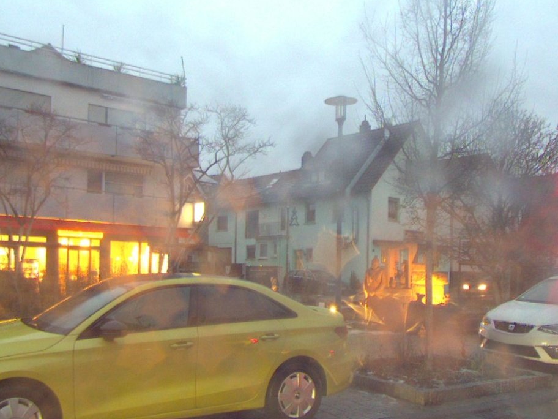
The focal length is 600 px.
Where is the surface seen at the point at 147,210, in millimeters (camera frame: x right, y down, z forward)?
(-5919, 36, 26696)

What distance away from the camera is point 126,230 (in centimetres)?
2638

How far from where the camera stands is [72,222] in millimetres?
24741

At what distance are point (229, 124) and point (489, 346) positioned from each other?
562cm

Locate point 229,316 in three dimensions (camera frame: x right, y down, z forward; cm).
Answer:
(-48, 96, 559)

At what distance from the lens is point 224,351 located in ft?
17.8

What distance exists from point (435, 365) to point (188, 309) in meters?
4.46

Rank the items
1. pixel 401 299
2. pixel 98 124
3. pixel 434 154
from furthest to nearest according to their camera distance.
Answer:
1. pixel 98 124
2. pixel 401 299
3. pixel 434 154

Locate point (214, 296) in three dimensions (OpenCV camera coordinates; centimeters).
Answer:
(-60, 77, 551)

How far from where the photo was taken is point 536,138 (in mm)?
18563

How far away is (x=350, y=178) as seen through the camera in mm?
37610

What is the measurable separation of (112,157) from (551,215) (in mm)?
18061

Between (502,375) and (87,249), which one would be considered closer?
(502,375)

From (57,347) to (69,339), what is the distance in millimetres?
121

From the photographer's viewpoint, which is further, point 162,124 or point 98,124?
point 98,124

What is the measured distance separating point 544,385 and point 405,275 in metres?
7.79

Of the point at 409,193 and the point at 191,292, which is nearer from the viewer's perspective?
the point at 191,292

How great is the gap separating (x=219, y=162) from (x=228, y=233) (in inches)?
1477

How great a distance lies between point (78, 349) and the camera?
4.74 metres

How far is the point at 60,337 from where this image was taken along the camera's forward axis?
475 centimetres

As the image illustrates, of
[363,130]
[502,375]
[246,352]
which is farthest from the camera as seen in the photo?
[363,130]

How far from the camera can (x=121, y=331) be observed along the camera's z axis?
4974 millimetres

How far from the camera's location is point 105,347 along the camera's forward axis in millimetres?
4864
